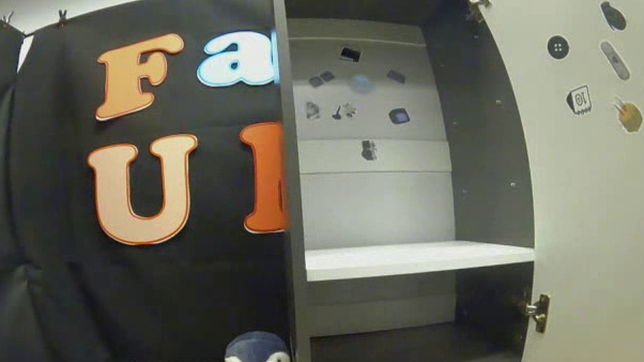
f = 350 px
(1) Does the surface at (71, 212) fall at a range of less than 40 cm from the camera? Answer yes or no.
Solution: No
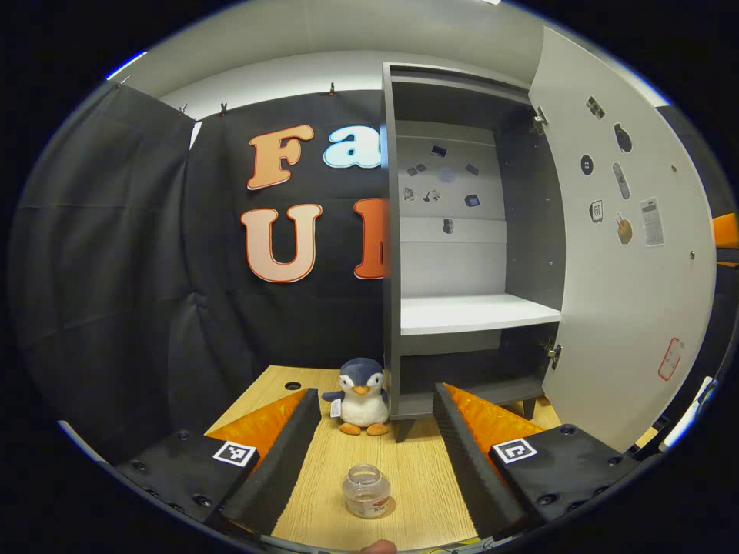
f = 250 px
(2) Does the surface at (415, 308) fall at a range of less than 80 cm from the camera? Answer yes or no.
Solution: Yes
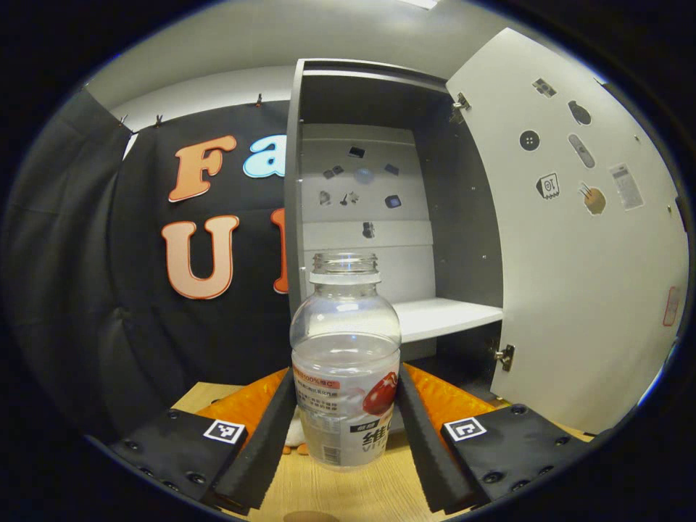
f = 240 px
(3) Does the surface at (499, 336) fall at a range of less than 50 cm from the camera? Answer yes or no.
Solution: Yes
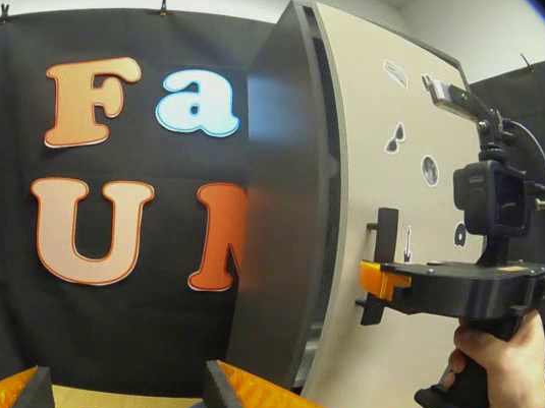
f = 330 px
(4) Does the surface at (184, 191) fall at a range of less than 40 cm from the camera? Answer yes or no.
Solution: No
